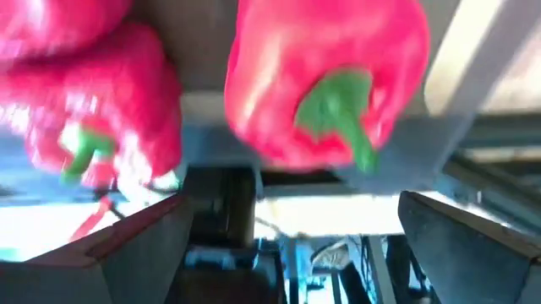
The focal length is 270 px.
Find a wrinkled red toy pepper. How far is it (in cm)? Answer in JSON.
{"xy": [89, 101], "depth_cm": 10.2}
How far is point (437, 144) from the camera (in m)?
0.215
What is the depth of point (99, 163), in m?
0.123
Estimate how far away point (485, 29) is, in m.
0.157
